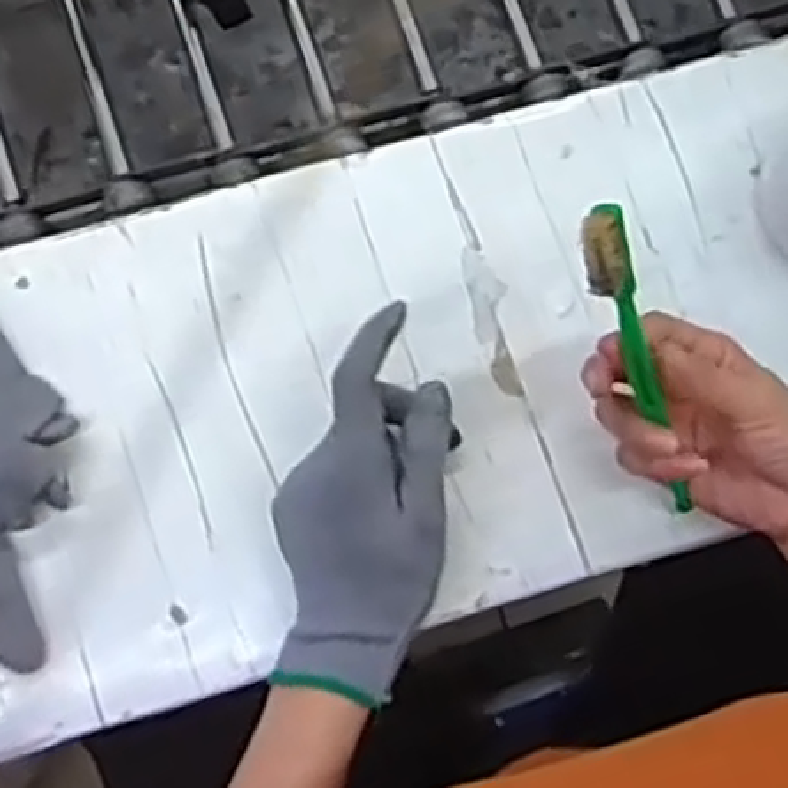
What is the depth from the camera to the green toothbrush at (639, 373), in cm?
50.5
